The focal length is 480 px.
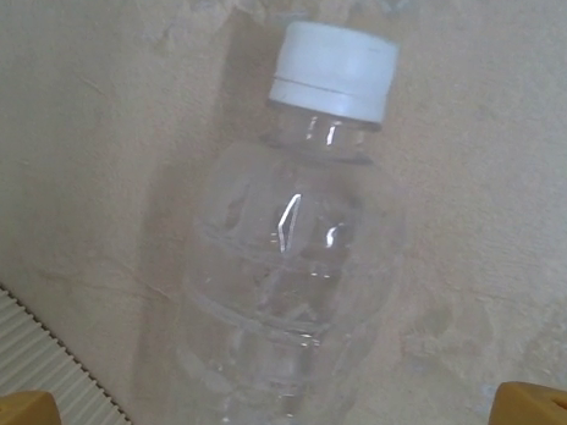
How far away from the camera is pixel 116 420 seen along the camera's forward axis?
208mm

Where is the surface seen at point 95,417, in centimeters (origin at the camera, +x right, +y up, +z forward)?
(-8.2, -9.0, 20.1)

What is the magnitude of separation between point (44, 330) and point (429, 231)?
0.576ft

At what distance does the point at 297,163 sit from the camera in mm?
129

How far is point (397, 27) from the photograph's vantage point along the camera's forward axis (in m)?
0.153

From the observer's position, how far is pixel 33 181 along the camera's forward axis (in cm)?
19.5

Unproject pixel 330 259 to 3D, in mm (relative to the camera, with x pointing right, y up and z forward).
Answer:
(13, -13, 136)

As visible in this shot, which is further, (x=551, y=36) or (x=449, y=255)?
(x=449, y=255)

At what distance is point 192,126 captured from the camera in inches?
6.89

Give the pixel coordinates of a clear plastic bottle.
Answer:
[290,310]

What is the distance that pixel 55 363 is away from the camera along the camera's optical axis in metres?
0.204

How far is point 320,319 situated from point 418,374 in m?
0.067

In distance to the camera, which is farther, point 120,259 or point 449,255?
point 120,259

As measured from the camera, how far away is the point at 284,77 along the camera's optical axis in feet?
0.401

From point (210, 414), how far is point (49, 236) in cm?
10.8

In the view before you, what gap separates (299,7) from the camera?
0.157 meters

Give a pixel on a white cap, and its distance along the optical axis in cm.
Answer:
(332,65), 11.6 cm

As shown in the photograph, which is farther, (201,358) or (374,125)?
(201,358)

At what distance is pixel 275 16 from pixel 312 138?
57 mm
